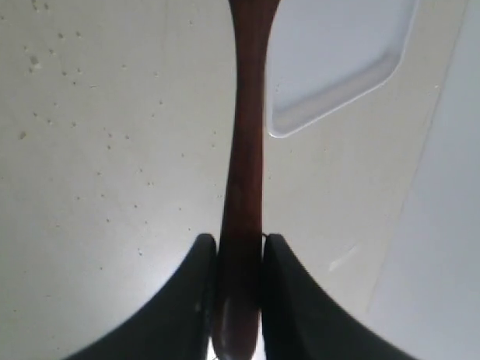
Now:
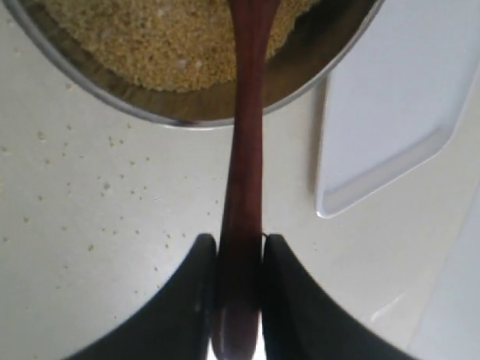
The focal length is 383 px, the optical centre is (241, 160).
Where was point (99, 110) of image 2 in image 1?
out of view
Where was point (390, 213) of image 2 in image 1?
[342, 147]
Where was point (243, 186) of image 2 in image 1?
moved
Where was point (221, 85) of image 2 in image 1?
out of view
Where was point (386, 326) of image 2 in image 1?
[344, 279]
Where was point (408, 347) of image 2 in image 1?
[368, 308]
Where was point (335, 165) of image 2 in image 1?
[284, 77]
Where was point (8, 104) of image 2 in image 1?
out of view
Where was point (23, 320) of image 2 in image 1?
out of view
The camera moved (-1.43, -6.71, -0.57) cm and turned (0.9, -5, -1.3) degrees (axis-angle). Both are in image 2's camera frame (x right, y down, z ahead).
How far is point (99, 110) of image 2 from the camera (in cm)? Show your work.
Match in image 1: out of view, so can't triangulate
Depth by eye ≈ 18.0 cm
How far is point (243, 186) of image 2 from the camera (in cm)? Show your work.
Match in image 1: it moved, so can't triangulate
Depth by eye ≈ 10.8 cm
